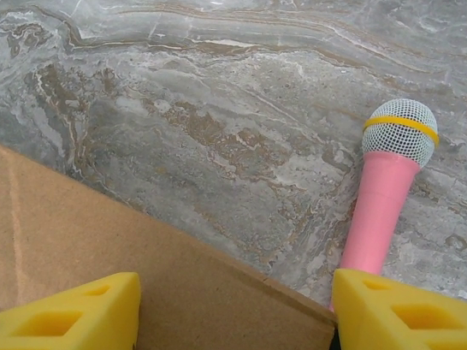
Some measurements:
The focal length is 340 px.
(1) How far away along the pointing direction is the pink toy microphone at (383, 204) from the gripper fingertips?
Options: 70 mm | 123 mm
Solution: 123 mm
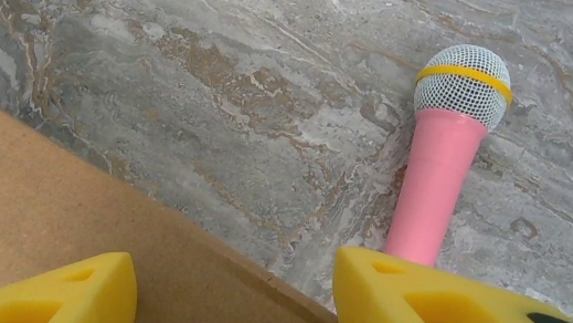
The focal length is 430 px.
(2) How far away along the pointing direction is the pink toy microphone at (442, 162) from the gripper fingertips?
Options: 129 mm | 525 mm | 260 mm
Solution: 129 mm
